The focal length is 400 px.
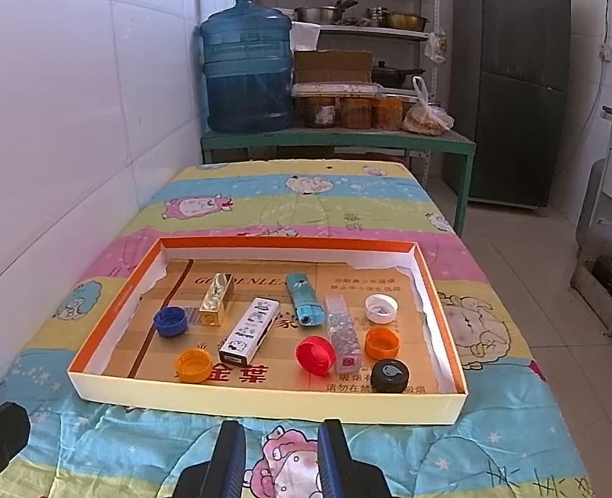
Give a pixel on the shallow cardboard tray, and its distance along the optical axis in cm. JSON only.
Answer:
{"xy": [445, 353], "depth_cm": 30.3}

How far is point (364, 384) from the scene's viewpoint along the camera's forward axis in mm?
296

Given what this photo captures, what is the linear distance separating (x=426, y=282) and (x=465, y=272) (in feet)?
0.337

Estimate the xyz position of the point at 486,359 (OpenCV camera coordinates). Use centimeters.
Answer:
(16.3, 9.2, 32.4)

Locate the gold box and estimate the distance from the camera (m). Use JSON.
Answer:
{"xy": [216, 299], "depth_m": 0.362}

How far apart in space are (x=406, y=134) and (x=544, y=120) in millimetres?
1349

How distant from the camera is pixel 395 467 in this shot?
229 millimetres

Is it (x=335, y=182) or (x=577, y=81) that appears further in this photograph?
(x=577, y=81)

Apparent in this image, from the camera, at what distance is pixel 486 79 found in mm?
1827

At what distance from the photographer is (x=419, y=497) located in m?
0.208

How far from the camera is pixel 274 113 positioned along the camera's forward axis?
1.157m

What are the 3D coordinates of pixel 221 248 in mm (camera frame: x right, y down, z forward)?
(-98, -2, 460)

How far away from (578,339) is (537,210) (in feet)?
4.247

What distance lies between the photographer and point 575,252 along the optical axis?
172.2cm

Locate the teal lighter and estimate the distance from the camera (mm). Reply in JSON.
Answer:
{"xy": [304, 299], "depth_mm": 371}

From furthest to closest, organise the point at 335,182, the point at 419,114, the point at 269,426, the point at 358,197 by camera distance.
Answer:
the point at 419,114 > the point at 335,182 > the point at 358,197 > the point at 269,426

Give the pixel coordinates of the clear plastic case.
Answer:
(345, 333)

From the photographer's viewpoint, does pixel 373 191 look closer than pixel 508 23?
Yes

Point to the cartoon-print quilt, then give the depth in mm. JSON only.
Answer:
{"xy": [484, 460], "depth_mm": 231}

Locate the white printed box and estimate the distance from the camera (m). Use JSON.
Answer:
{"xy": [250, 331], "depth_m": 0.332}

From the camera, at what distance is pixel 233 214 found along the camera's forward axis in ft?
1.986

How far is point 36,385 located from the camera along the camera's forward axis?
0.284m

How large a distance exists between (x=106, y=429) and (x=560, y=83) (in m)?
2.482
